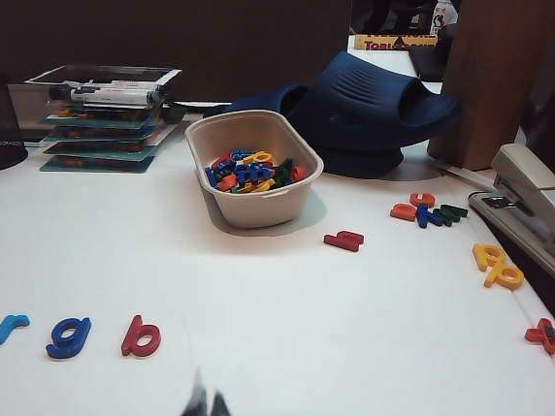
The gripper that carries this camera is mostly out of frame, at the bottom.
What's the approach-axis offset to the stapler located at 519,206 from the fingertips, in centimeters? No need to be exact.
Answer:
31 cm
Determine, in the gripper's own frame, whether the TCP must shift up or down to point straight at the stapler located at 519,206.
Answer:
down
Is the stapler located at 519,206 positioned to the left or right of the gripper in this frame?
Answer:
right
